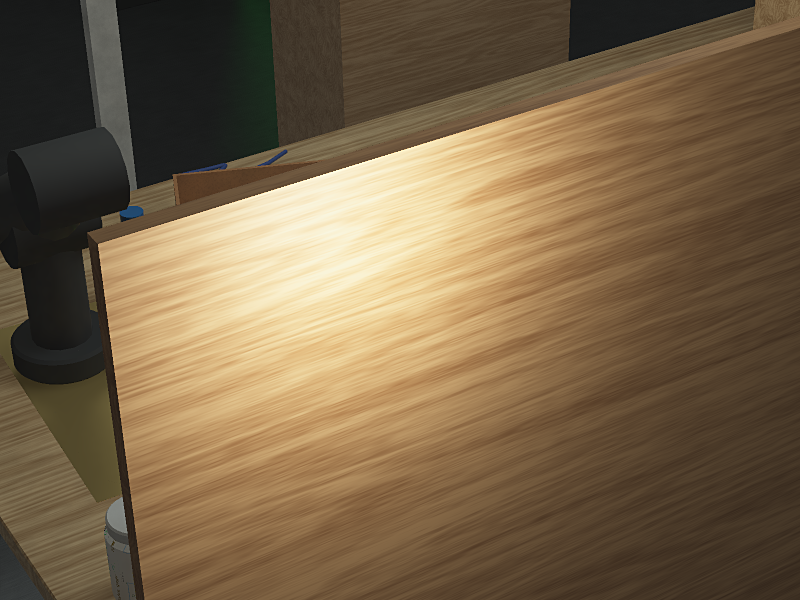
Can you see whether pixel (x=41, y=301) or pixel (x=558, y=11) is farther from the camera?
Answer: Pixel (x=558, y=11).
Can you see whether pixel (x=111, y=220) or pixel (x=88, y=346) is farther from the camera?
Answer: Pixel (x=111, y=220).
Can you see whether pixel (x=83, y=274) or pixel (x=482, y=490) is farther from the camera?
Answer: Pixel (x=83, y=274).
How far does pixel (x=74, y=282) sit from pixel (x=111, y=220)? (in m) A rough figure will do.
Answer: 0.4 m.
